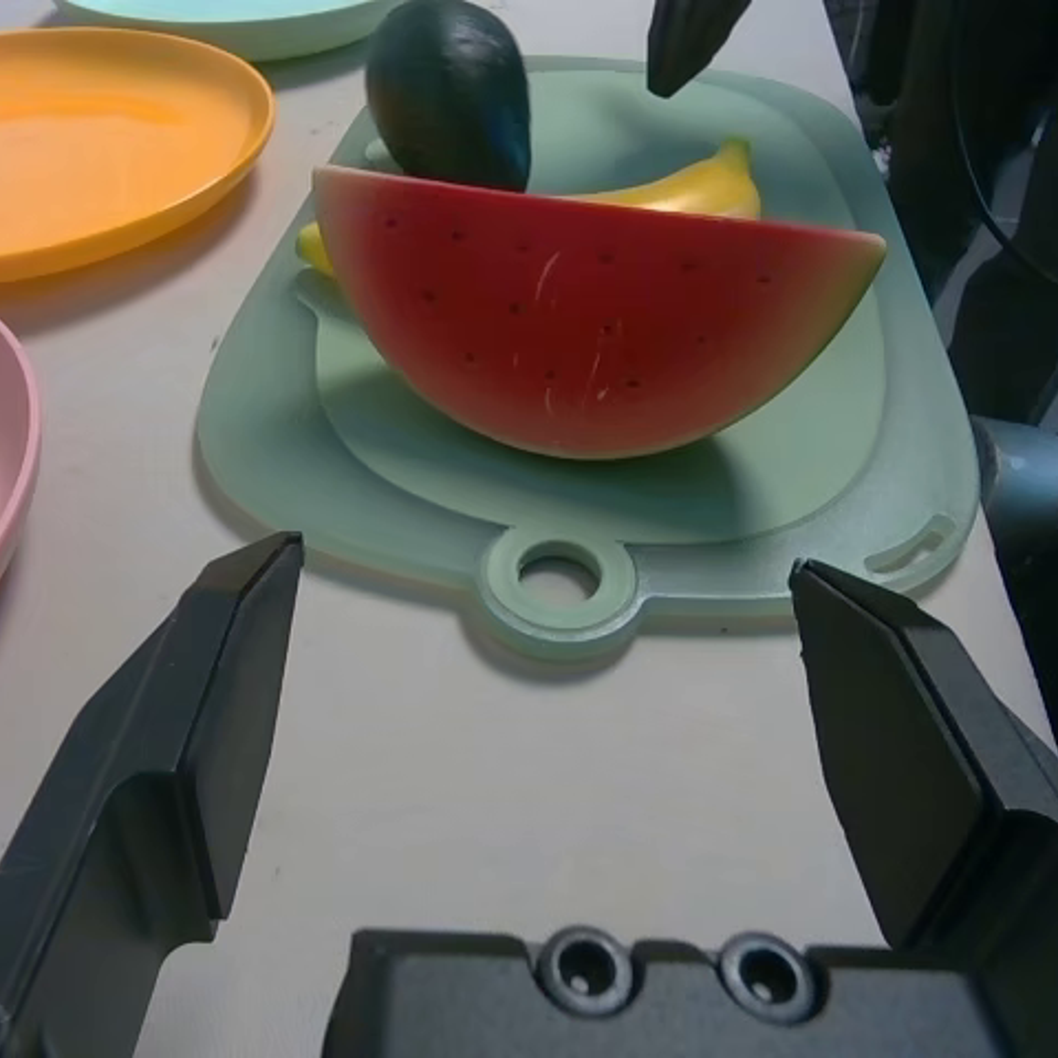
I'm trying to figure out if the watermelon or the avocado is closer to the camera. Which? the watermelon
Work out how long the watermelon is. 11.6 centimeters
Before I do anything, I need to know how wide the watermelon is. 6.1 centimeters
